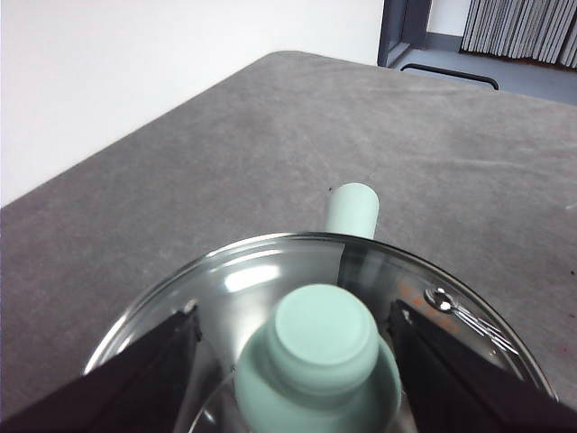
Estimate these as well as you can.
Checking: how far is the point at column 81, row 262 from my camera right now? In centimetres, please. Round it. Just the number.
38
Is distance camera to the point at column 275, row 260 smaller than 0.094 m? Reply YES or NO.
NO.
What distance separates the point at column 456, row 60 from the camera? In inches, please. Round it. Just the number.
116
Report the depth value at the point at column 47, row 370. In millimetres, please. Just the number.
296
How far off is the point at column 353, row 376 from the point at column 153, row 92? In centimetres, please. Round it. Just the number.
56
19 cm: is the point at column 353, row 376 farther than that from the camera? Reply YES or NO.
NO.
